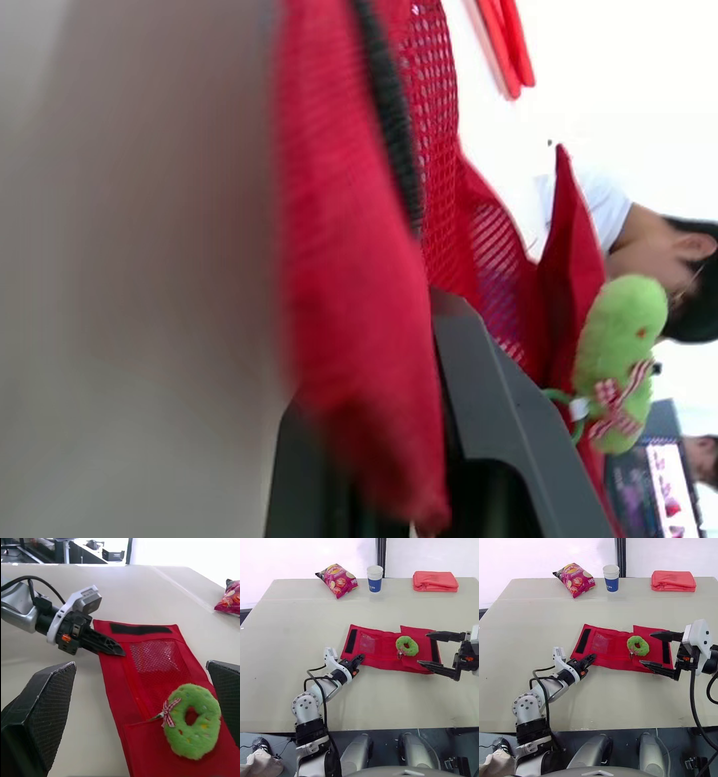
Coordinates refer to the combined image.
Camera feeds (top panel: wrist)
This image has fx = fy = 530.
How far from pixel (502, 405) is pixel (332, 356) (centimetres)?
Approx. 2.1 cm.
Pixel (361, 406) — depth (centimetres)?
Approx. 6.4 cm.
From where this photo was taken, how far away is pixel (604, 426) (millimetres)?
Approx. 181 mm.
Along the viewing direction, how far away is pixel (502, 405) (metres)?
Approx. 0.064 m.
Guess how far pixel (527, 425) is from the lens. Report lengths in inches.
Approx. 2.5 in.
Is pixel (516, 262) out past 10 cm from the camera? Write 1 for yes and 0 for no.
1
